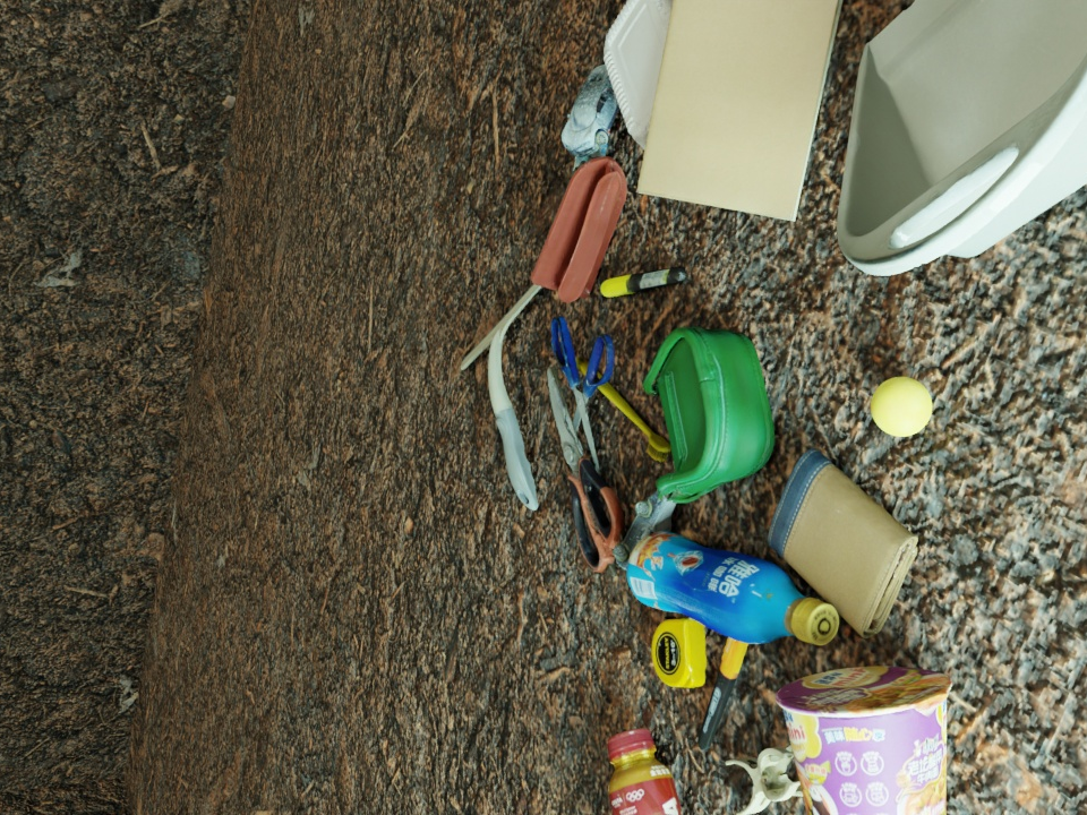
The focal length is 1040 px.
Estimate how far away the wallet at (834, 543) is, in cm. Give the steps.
Edges: (782, 493), (898, 594)
Actual size parallel to the image plane: about 11.0 cm
Size in pixels = sqrt((898 - 782)^2 + (594 - 493)^2) = 154 px
Distance = focal length * actual size / size in pixels = 1040 * 11.0 / 154 = 74.3 cm
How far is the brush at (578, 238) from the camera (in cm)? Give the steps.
Edges: (614, 160), (558, 297)
Actual size parallel to the image plane: about 14.7 cm
Size in pixels = sqrt((614 - 558)^2 + (297 - 160)^2) = 148 px
Distance = focal length * actual size / size in pixels = 1040 * 14.7 / 148 = 103.3 cm
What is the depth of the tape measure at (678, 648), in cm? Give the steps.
Edges: (678, 618), (678, 688)
Actual size parallel to the image plane: about 5.9 cm
Size in pixels = 688 - 618 = 70 px
Distance = focal length * actual size / size in pixels = 1040 * 5.9 / 70 = 87.7 cm
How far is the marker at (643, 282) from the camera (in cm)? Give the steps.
Edges: (599, 289), (688, 275)
Actual size parallel to the image plane: about 8.6 cm
Size in pixels = sqrt((688 - 599)^2 + (289 - 275)^2) = 90 px
Distance = focal length * actual size / size in pixels = 1040 * 8.6 / 90 = 99.4 cm
